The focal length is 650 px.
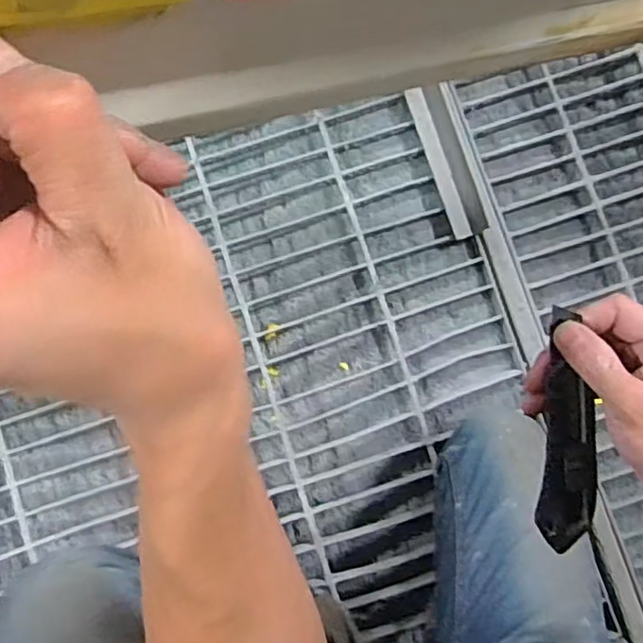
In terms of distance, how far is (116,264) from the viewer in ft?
0.525

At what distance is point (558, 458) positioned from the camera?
0.404 m

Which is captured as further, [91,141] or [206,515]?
[206,515]

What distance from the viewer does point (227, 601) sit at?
241 millimetres

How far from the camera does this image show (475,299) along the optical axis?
0.921 meters

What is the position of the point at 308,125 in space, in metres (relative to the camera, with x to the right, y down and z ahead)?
(-0.019, -0.285, 0.948)

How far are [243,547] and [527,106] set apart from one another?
34.82 inches

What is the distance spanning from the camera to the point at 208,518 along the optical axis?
22.2 centimetres

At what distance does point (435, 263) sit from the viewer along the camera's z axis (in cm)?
93.7

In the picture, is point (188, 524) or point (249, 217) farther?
point (249, 217)

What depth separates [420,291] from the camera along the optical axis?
0.935 meters

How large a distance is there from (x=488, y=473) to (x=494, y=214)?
364mm

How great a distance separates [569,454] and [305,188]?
64.7 cm

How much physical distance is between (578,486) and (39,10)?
0.387 metres

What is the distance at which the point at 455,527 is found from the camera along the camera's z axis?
735mm

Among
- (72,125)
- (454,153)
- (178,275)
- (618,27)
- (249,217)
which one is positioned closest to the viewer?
(72,125)

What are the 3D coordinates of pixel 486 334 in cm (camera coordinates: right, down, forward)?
(23.1, 1.8, 91.3)

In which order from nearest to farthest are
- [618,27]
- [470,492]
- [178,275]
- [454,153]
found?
[178,275], [618,27], [470,492], [454,153]

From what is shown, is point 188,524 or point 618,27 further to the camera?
point 618,27

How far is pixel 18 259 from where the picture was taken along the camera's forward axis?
14.8cm

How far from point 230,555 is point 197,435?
6.2 cm

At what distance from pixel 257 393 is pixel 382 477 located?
0.221m

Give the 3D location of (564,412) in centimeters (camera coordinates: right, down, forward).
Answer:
(14.7, 5.5, 39.3)
